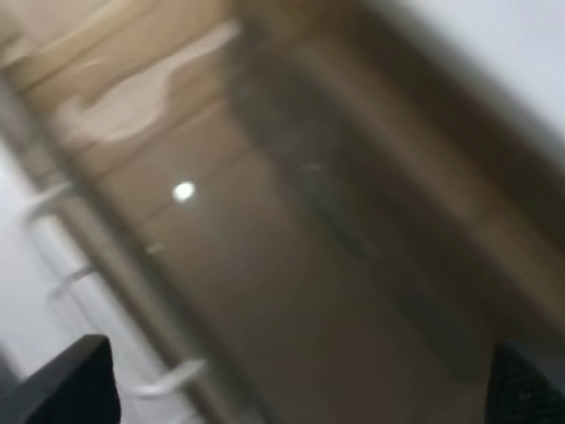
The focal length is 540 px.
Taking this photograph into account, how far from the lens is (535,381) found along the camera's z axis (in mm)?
93

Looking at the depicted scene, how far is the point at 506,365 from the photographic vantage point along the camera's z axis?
0.10 meters

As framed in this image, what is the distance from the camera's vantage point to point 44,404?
89 mm

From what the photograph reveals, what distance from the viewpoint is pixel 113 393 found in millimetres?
100

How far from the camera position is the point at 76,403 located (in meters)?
0.09

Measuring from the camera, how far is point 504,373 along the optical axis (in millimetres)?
100
